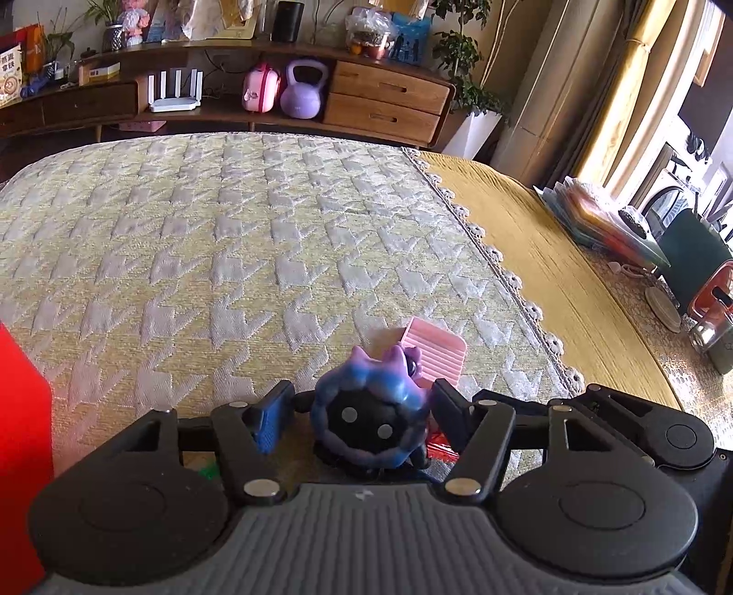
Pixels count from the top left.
1. how far away is the wooden sideboard at (385, 98) from the spot at (359, 69)
Tell me briefly. (Use "none" if it's out of view.)
approx 17.1 cm
2. Depth of the spot at (462, 30) minus depth of the quilted mat at (229, 237)? Tell me briefly. (Use "none" if it's out of view.)
The spot at (462, 30) sits 92.8 cm further back.
3. Could you estimate how far the pink ribbed tray is from the camera? Tell me briefly. (Use "none" if it's out of view.)
Depth: 20.2 cm.
4. Which is at less depth: the spot at (392, 189) or the spot at (582, 224)? Tell me briefly.
the spot at (392, 189)
5. Where in the image can you see a yellow cloth? (Use "none" if it's out of view.)
(550, 256)
6. The spot at (438, 325) is how far from the camera? Tell me briefly.
It's roughly 22.5 cm from the lens.
